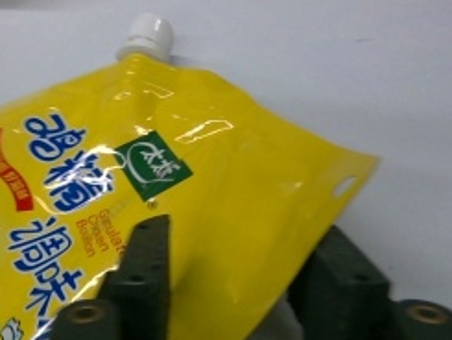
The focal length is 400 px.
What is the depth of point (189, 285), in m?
0.096
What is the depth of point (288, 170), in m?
0.103
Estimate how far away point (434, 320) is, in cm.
6.6
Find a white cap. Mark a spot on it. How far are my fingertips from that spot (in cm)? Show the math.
Where the fingertips would meet: pixel (228, 252), depth ~ 11.2 cm
White cap: pixel (150, 41), depth ~ 15.8 cm
Ahead = object depth - fingertip depth = 15.8 - 11.2 = 4.6 cm
Right of the fingertips ~ -2.7 cm
Down from the fingertips ~ -8.0 cm
Straight-line distance = sqrt(ahead**2 + right**2 + down**2) = sqrt(4.6**2 + (-2.7)**2 + (-8.0)**2) = 9.6 cm
